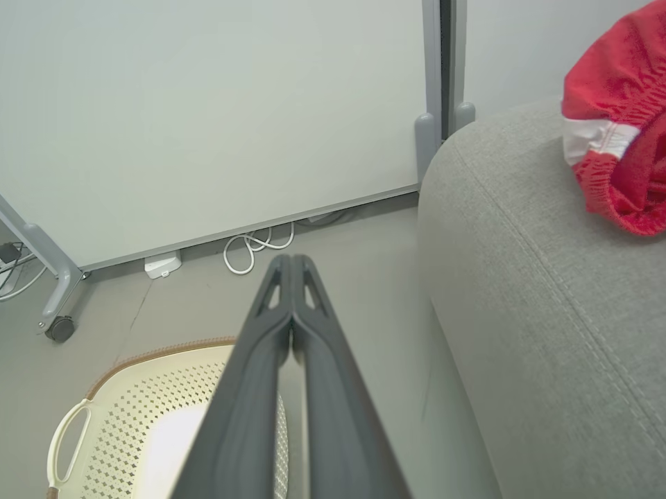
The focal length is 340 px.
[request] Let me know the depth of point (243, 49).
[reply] 56.7 centimetres from the camera.
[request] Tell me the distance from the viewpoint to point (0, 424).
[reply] Its depth is about 60.8 centimetres.
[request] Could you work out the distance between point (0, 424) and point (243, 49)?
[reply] Straight line: 90.1 centimetres.
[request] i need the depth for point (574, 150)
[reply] Approximately 25.0 centimetres.
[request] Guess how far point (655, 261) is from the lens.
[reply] 21.7 centimetres or so.
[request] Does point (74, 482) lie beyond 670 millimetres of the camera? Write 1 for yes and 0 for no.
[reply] 0
